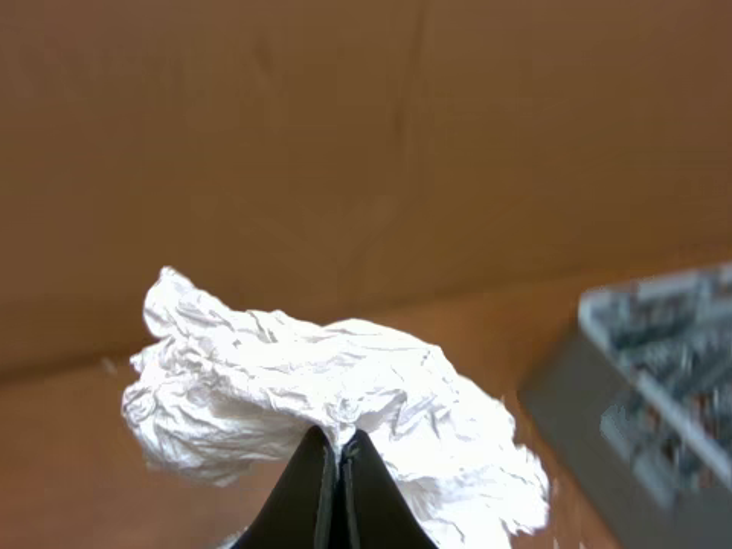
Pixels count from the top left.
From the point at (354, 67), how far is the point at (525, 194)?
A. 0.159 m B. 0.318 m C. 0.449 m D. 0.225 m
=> D
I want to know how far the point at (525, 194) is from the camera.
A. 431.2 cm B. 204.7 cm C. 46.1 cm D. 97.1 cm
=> C
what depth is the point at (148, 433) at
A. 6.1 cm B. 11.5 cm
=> B
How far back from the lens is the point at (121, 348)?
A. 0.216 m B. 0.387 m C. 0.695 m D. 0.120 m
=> B
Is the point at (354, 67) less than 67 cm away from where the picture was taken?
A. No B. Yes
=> B
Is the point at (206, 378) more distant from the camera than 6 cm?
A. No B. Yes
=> B
